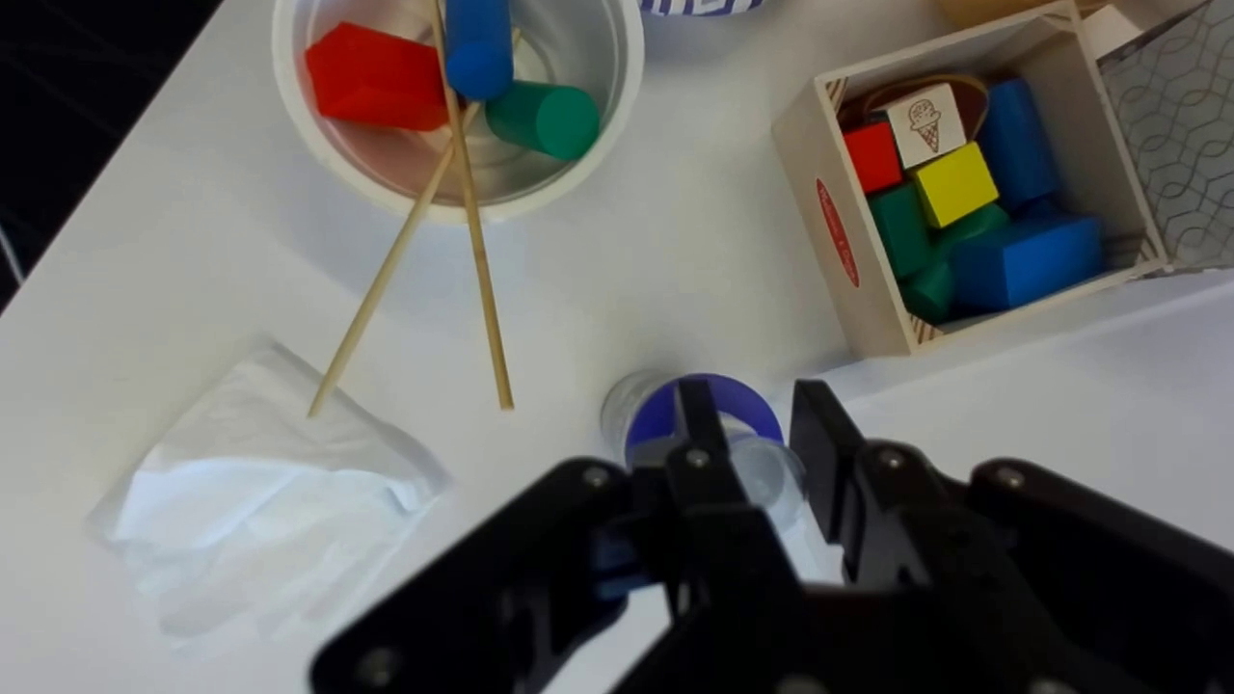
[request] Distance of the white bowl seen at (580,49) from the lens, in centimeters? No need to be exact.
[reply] It's roughly 34 centimeters from the lens.
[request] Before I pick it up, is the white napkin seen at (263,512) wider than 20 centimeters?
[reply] No.
